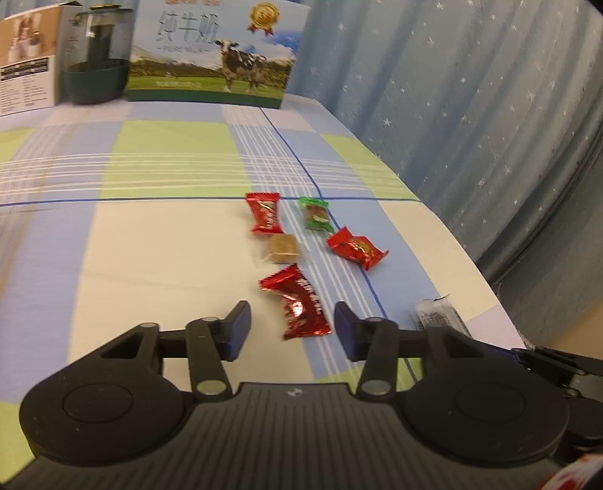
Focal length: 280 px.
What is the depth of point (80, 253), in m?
0.16
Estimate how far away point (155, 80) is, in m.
0.35
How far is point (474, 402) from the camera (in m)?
0.05
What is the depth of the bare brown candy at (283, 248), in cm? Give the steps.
Real size ≈ 2.5 cm
Endpoints: (266, 248), (299, 248)
Size in the image = 299 − 266 = 33 px
Depth = focal length × real size ÷ size in the image = 280 × 2.5 ÷ 33 = 21.2 cm
